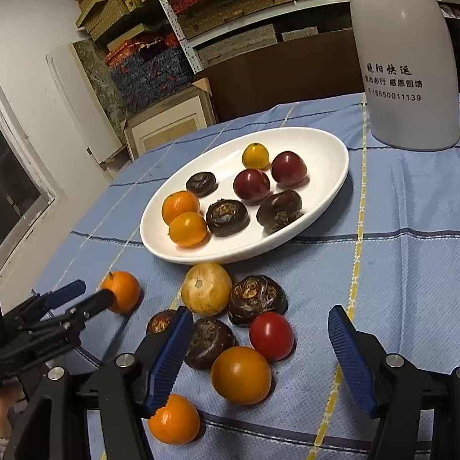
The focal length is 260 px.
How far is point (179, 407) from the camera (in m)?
0.131
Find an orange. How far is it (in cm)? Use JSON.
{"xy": [175, 424], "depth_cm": 12.0}
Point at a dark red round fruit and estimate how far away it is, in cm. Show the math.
Position in the image: (270, 332)
Opposite edges: (254, 319), (290, 351)
Span in pixels = sqrt((290 - 254)^2 + (351 - 319)^2) = 48 px
Physical span: about 3.1 cm
Distance = focal length * physical span / span in pixels = 260 * 3.1 / 48 = 16.8 cm
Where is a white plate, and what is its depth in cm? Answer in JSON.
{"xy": [323, 153], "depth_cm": 29.1}
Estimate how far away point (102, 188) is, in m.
1.279
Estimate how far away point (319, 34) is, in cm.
75.5
